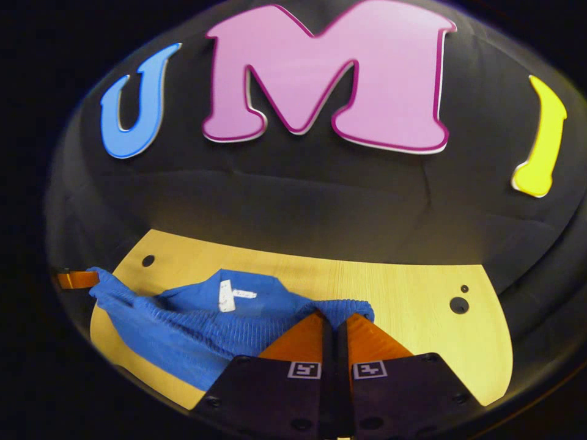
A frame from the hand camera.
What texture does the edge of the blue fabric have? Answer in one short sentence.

It has a ribbed, knitted texture.

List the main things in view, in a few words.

Blue knit garment, wooden board, colored letters, gripper fingers

Is the camera closer to the black booth wall near (317, 201) than to the surface at (285, 90)?

No

Is the surface at (400, 265) less than 87 centimetres out from the lens?

Yes

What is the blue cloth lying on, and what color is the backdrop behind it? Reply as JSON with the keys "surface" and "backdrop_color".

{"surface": "light wooden board", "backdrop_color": "black"}

Depth estimate for the surface at (479, 214), please. Measure in centimeters.

It's about 24.1 centimetres away.

